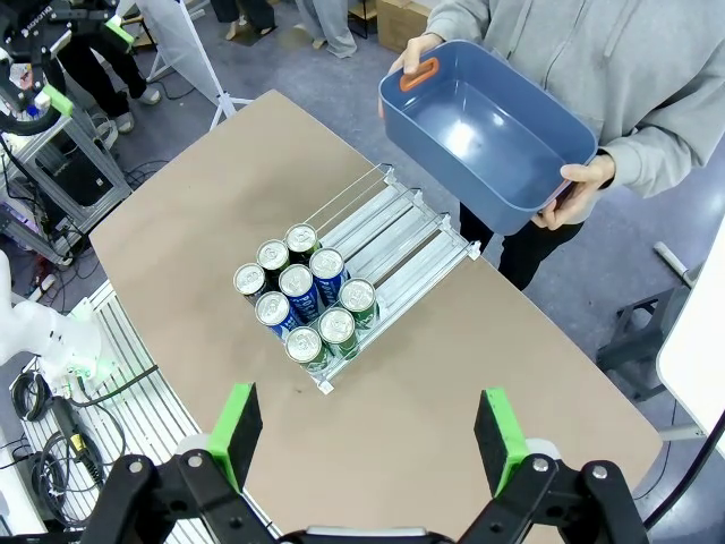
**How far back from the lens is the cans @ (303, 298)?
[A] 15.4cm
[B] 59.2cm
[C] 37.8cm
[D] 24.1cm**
[B] 59.2cm

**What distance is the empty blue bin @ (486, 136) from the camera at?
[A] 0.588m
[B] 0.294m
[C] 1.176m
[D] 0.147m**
[A] 0.588m

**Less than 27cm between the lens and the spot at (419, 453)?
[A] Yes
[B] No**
[B] No

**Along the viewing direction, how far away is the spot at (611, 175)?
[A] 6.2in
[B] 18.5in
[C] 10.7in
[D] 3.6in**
[B] 18.5in

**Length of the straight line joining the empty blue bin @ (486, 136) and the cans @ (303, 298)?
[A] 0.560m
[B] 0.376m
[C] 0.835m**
[B] 0.376m

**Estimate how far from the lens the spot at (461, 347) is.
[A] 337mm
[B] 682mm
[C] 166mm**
[B] 682mm

